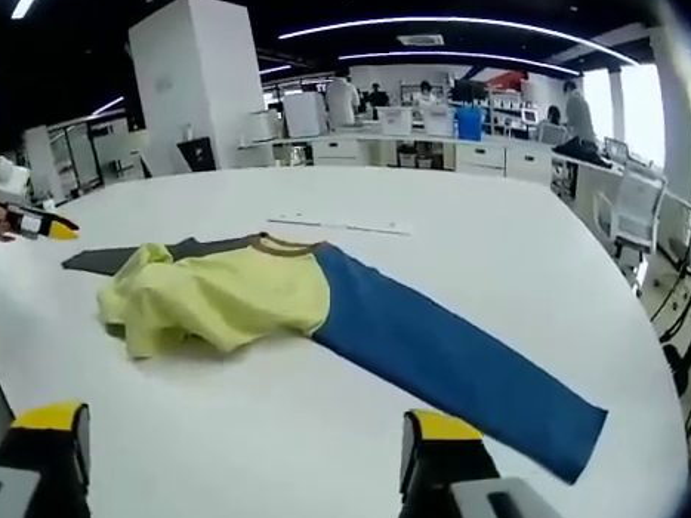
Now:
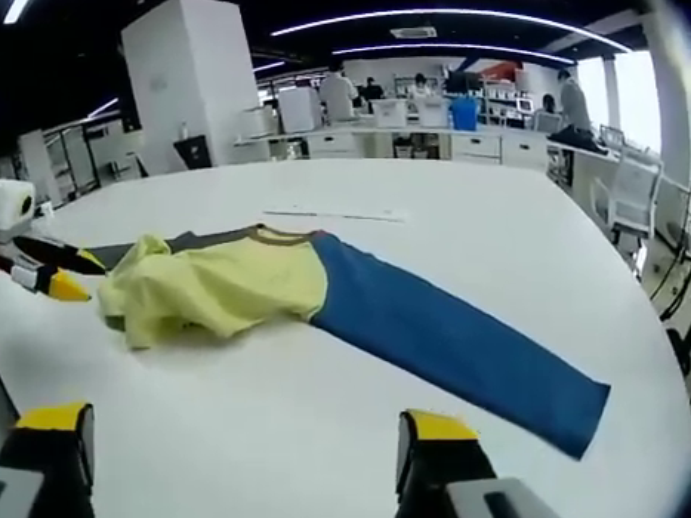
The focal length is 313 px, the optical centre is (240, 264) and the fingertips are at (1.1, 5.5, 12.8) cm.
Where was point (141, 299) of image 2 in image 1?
[142, 309]
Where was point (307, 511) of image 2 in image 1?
out of view
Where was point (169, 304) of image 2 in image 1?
[170, 315]
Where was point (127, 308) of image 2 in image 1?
[128, 317]
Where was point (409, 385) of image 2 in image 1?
[409, 403]
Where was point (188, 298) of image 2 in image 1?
[190, 312]
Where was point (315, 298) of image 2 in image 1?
[318, 313]
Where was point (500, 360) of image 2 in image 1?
[501, 382]
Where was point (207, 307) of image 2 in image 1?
[208, 320]
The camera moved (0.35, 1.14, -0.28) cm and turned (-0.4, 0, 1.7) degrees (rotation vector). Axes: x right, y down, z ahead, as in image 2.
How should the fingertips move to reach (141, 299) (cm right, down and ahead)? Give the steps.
In image 1: (142, 309)
Lens distortion: small
Without the rotation = (142, 309) rotated by (0.4, 0, -1.7) degrees = (143, 310)
Disparity in y = 310 − 299 = 11 px
Pixels from centre = 310 − 264 = 46 px
Depth = (focal length × move down − pixels from centre × move ahead) / disparity = (313 × 1.14 − 46 × (-0.28)) / 11 = (356.82 − (-12.88)) / 11 = 369.7 / 11 = 33.6 cm
Right of the camera ≈ -11.1 cm
Down from the camera ≈ 3.9 cm
Offset = (right, down, depth) − fingertips = (-11.1, 3.9, 33.6) − (1.1, 5.5, 12.8) = (-12.2, -1.6, 20.8) cm
If I closed now, would that point be between the fingertips? no
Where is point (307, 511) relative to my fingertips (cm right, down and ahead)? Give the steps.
In image 1: out of view, so can't triangulate
Estimated depth ≈ 14.4 cm
Right of the camera ≈ 4.1 cm
Down from the camera ≈ 15.1 cm
Offset = (right, down, depth) − fingertips = (4.1, 15.1, 14.4) − (1.1, 5.5, 12.8) = (3.0, 9.6, 1.6) cm
If I closed now, would that point be between the fingertips? no
